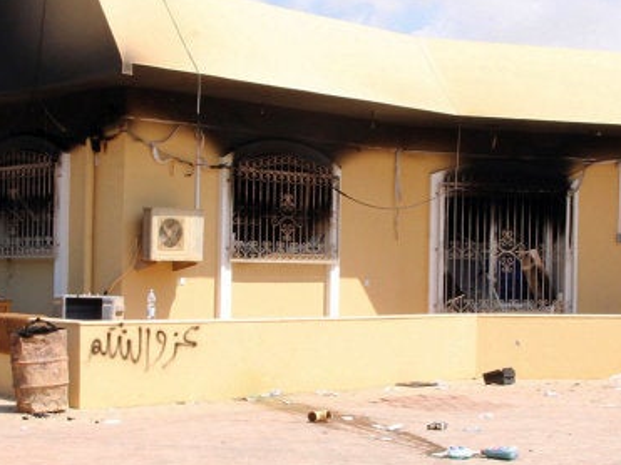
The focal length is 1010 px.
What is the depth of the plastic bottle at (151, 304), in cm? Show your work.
Opposite edges: (152, 289), (151, 319)
Real size ~ 38.1 cm
Apparent size = sqrt((152 - 151)**2 + (319 - 289)**2) = 30 px
Depth = focal length * real size / apparent size = 1010 * 38.1 / 30 = 1282.7 cm
